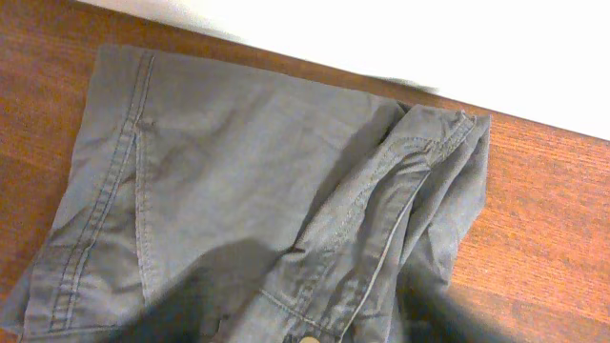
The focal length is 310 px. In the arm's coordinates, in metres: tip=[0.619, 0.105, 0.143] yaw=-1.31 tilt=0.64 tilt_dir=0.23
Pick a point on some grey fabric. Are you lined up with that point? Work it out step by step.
Grey fabric: at (263, 179)
Where the gripper would land, going straight down: (300, 253)
Offset right in the picture ≈ -0.027 m
Offset up in the picture ≈ 0.051 m
Picture right, in the arm's axes = (cos(yaw), sin(yaw)) = (cos(-1.31), sin(-1.31)) = (0.258, -0.966)
Picture up, in the arm's axes = (-sin(yaw), cos(yaw)) = (0.966, 0.258)
Move = offset right × picture right + offset up × picture up = -0.027 × (0.258, -0.966) + 0.051 × (0.966, 0.258) = (0.042, 0.039) m
Goal = tip + move = (0.619, 0.105) + (0.042, 0.039) = (0.661, 0.144) m
Length of the move = √(0.042² + 0.039²) = 0.057 m
Lined up (within 0.02 m)? 0.057 ≥ 0.02, so no
